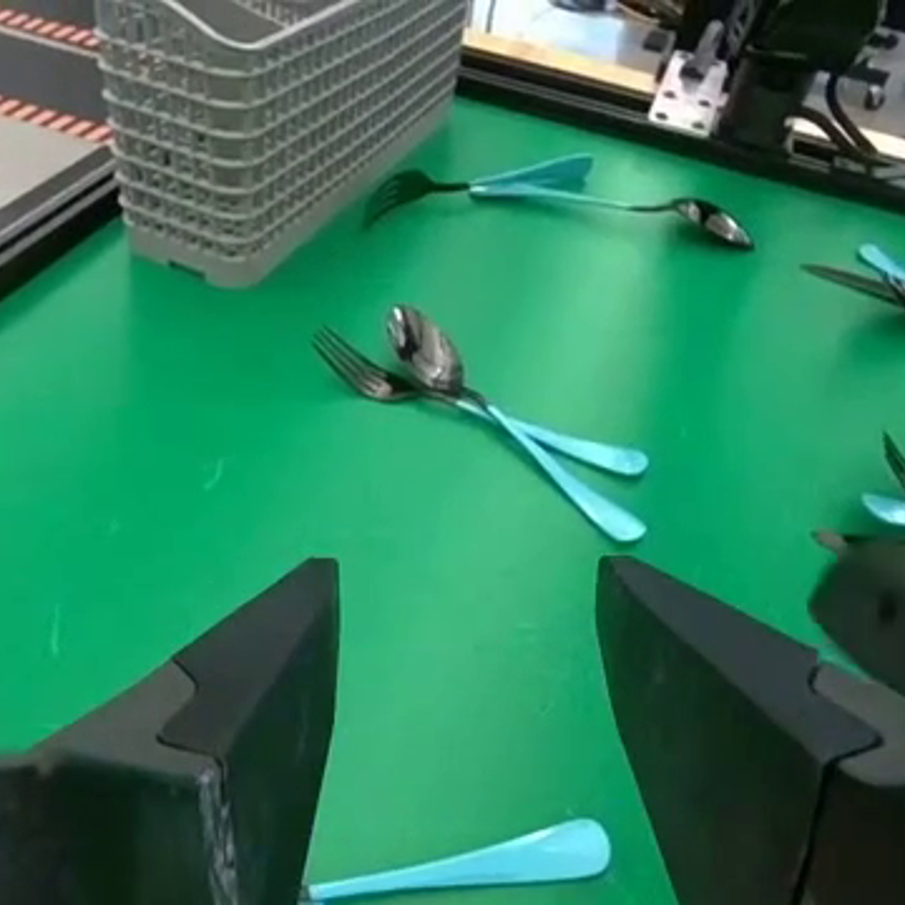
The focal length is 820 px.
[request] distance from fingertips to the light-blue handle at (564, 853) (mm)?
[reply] 189 mm
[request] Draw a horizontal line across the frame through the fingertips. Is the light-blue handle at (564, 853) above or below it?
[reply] below
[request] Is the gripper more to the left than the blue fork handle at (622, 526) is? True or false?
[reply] true
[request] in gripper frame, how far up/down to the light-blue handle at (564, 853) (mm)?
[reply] down: 151 mm
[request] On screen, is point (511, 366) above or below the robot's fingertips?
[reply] above
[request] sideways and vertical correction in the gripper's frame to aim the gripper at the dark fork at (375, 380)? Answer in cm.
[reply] left: 2.4 cm, down: 4.7 cm
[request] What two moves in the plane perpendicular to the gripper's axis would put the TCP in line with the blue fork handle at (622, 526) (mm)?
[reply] right: 87 mm, down: 96 mm
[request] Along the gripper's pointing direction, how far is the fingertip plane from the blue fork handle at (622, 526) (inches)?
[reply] 9.2 in
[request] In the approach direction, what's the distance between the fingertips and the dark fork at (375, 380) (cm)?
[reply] 30.4 cm
